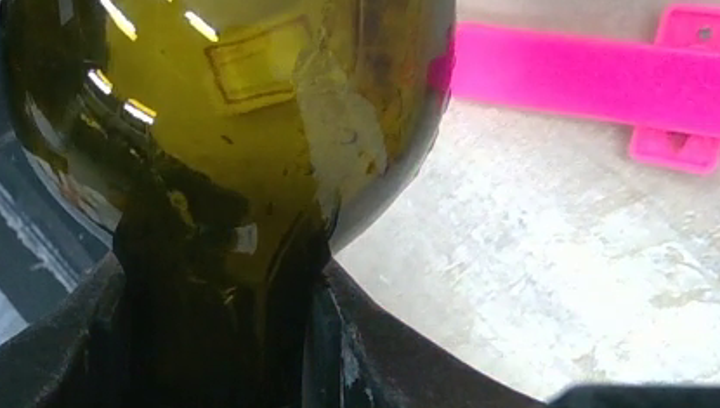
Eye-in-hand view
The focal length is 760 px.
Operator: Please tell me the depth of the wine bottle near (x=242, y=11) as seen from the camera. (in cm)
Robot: 9.5 centimeters
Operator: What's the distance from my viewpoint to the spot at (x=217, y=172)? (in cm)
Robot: 10.0 centimeters
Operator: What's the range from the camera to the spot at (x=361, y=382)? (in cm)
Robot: 8.3 centimeters
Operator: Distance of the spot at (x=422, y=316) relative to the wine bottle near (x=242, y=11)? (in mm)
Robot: 236 millimeters
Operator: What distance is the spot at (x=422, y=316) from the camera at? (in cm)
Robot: 31.7 centimeters
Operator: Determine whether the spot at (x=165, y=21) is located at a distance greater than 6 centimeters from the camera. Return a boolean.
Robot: True
